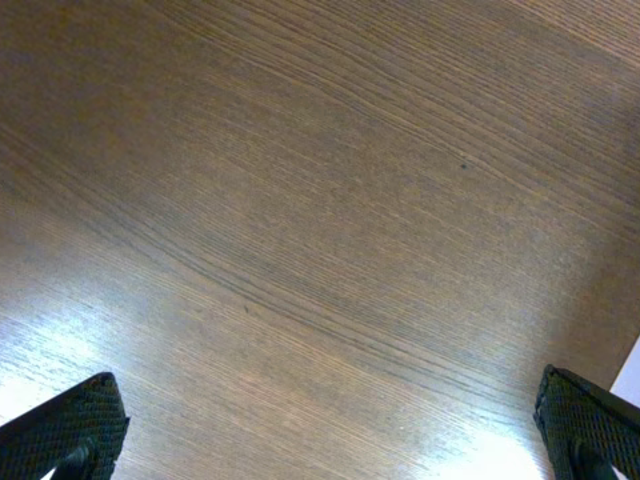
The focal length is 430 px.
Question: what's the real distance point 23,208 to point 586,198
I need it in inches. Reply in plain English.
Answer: About 16.9 inches apart.

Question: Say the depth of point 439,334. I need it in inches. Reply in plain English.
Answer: It's 12.9 inches away.

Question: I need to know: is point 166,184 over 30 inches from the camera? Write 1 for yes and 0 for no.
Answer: 0

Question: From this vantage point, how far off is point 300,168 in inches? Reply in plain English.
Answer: Approximately 12.6 inches.

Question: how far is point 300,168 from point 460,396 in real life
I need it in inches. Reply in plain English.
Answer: ~8.5 inches

